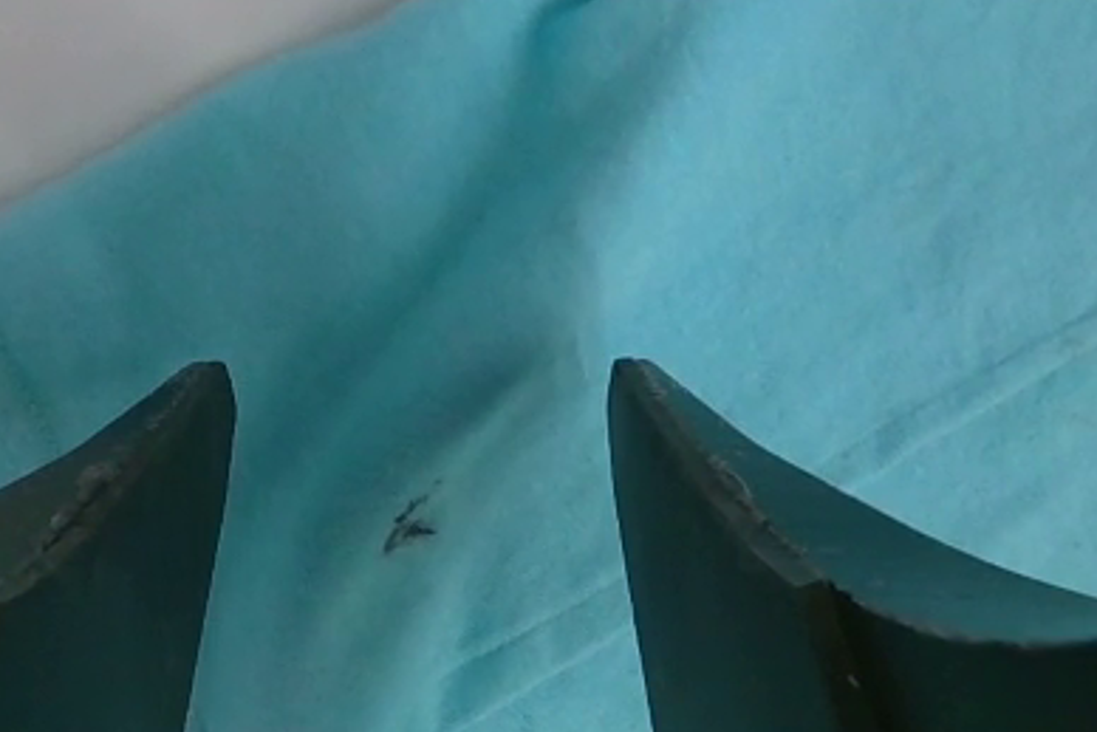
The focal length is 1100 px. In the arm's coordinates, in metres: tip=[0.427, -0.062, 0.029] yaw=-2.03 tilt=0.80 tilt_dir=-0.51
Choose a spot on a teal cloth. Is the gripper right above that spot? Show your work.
Teal cloth: pixel (906, 125)
Spot straight below the gripper: (416, 372)
Error right in the image ≈ 0.071 m
Error up in the image ≈ 0.035 m
Image right, in the arm's axes = (cos(yaw), sin(yaw)) = (cos(-2.03), sin(-2.03)) = (-0.443, -0.896)
Image up, in the arm's axes = (-sin(yaw), cos(yaw)) = (0.896, -0.443)
Move = error right · image right + error up · image up = 0.071 · (-0.443, -0.896) + 0.035 · (0.896, -0.443) = (0.000, -0.079) m
Target = tip + move = (0.427, -0.062) + (0.000, -0.079) = (0.427, -0.141) m
Length of the move = √(0.000² + (-0.079)²) = 0.079 m
Lined up (within 0.02 m)? 0.079 ≥ 0.02, so no
